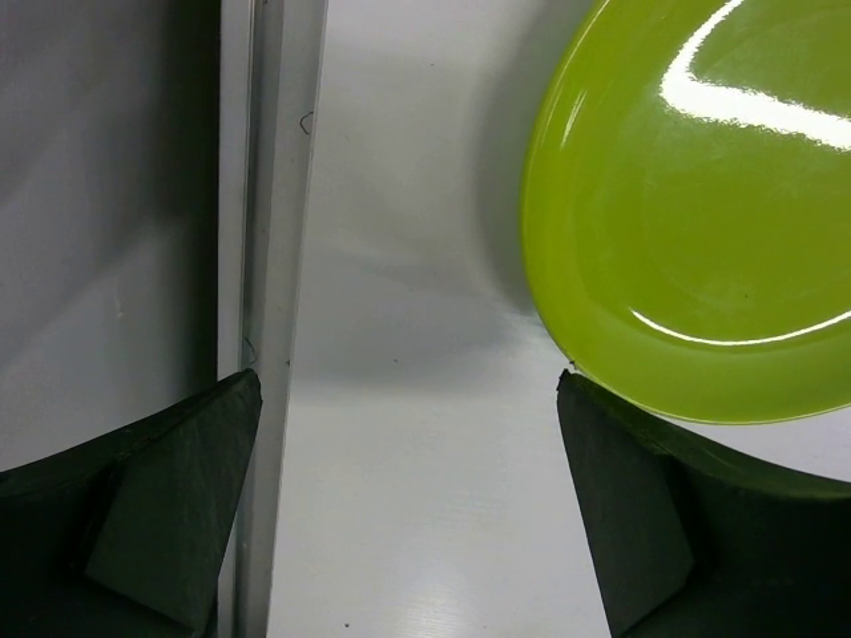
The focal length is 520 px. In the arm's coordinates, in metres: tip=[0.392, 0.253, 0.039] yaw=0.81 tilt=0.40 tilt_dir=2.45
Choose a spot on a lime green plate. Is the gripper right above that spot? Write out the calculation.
Lime green plate: pixel (692, 212)
Going straight down, the gripper lands at: (411, 340)
Gap right in the picture: about 0.080 m
Gap up in the picture: about 0.045 m
Picture right, in the arm's axes = (cos(yaw), sin(yaw)) = (cos(0.81), sin(0.81)) = (0.689, 0.724)
Picture up, in the arm's axes = (-sin(yaw), cos(yaw)) = (-0.724, 0.689)
Move = gap right * picture right + gap up * picture up = 0.080 * (0.689, 0.724) + 0.045 * (-0.724, 0.689) = (0.023, 0.089) m
New position = tip + move = (0.392, 0.253) + (0.023, 0.089) = (0.415, 0.342) m
Distance to move = sqrt(0.023^2 + 0.089^2) = 0.092 m
Lined up (within 0.02 m)? 0.092 >= 0.02, so no
